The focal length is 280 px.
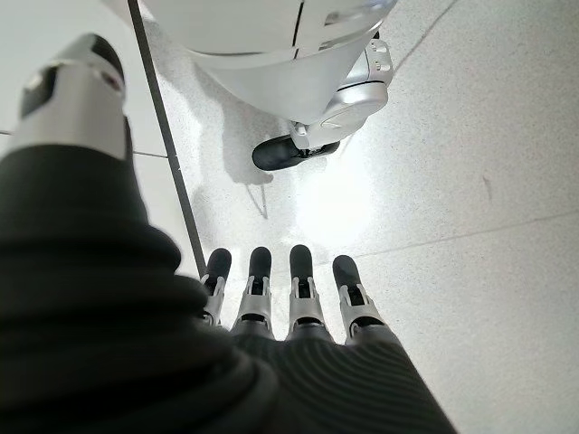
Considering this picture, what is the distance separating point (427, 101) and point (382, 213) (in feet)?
0.784

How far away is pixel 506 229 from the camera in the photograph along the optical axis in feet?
1.954

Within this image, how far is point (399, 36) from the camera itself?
22.21 inches

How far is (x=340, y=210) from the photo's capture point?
60.7 centimetres

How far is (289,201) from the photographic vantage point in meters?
0.608

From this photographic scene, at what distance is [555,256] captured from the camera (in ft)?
1.959

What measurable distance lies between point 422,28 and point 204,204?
22.00 inches

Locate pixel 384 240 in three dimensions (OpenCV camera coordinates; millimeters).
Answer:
(248, 85, 610)

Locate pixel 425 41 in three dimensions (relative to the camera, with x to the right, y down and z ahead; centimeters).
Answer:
(30.4, -31.1, 56.2)

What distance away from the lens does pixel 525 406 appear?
63.2cm

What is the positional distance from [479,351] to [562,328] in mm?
181

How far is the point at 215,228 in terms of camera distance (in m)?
0.620

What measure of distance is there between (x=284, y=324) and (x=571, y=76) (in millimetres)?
745

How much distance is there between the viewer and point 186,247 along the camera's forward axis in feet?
1.740

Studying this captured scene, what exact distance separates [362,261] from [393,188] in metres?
0.169

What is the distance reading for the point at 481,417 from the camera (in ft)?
2.077

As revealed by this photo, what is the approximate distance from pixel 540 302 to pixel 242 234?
64.3cm

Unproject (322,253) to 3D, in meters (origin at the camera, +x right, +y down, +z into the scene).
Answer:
(0.117, 0.114, 0.616)
